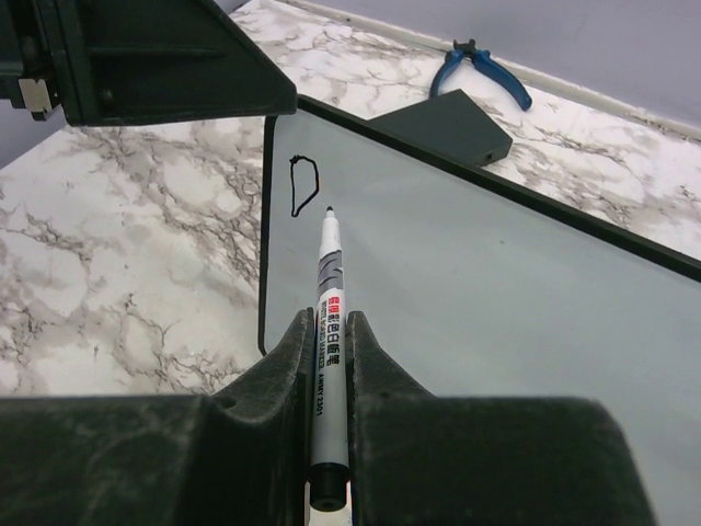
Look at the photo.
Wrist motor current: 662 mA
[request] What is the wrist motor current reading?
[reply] The wrist motor current is 662 mA.
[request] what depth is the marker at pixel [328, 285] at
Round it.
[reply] 15 centimeters, roughly.
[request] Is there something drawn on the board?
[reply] Yes, a small black outline.
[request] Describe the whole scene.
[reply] A gripper with dark fingers holds a white marker over a pale board with a black edge, where a small black loop has been drawn. The board is on a marble-patterned surface, and another black gripper-like part reaches in from the upper left to its corner. Behind the board are a dark box and a pair of blue-handled pliers.
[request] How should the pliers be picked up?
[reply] By the handles, keeping clear of the jaws.
